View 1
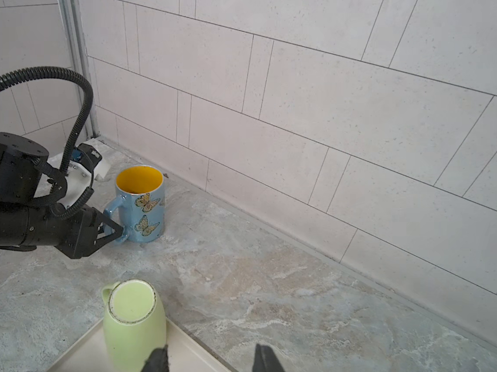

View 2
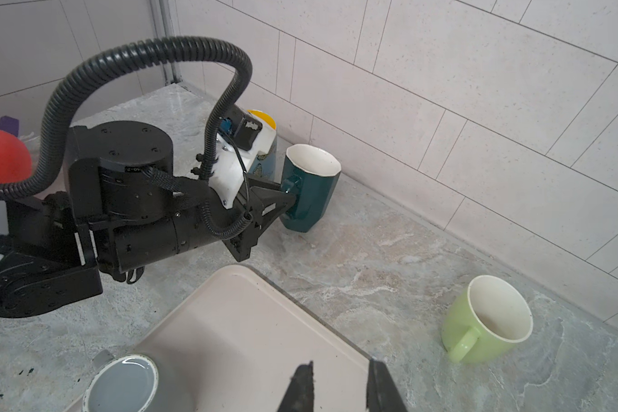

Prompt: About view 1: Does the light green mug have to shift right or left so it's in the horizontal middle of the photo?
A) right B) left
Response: A)

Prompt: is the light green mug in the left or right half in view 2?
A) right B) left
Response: A)

